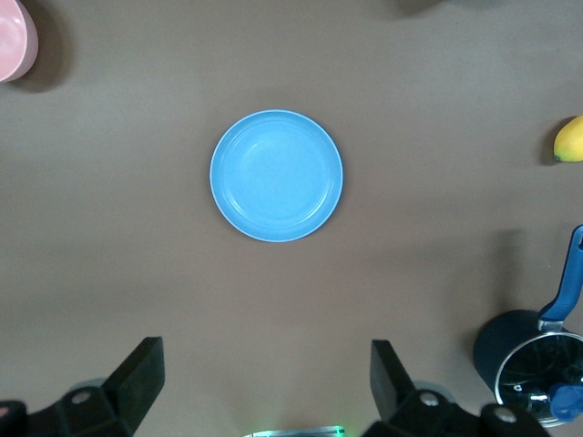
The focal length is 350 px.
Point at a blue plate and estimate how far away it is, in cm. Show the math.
Pixel: (276, 164)
Edge pixels: (210, 176), (342, 176)
Size in pixels = 342 - 210 = 132 px
True size ≈ 20.0 cm
Distance = focal length × true size / size in pixels = 350 × 20.0 / 132 = 53.0 cm
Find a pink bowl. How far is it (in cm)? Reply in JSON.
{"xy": [19, 40], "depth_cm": 49.8}
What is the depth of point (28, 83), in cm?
51.7
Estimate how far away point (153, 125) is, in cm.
53.2
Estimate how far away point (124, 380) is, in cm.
11.6
